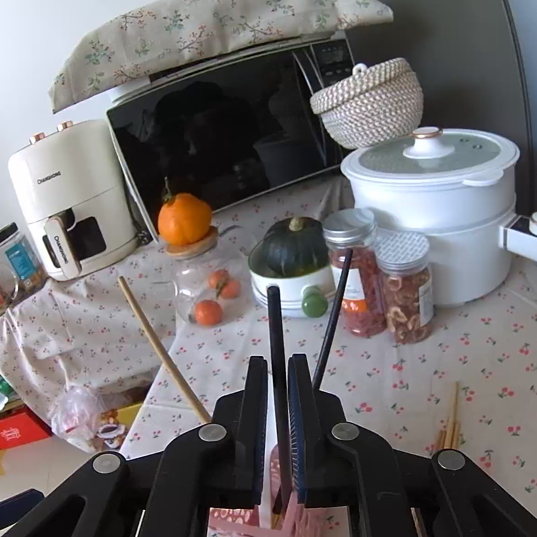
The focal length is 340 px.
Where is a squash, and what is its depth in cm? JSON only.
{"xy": [184, 219], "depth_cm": 45.7}
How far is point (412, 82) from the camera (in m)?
0.408
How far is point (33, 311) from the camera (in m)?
0.583
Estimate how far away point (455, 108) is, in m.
0.569
